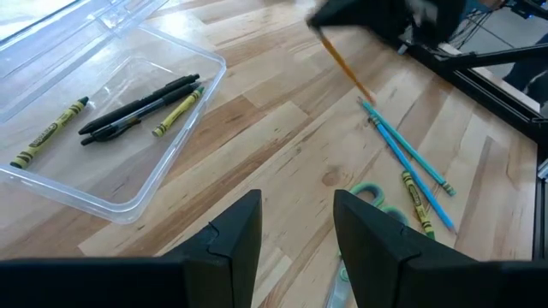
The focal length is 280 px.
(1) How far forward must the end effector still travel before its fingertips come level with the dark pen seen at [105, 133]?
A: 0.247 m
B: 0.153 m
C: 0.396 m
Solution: B
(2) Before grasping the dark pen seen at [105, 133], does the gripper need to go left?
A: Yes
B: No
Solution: A
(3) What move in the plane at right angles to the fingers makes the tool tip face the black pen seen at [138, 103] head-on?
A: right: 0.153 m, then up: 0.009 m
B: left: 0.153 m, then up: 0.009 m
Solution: B
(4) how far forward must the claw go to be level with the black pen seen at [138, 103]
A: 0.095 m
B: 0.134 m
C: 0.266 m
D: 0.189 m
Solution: D
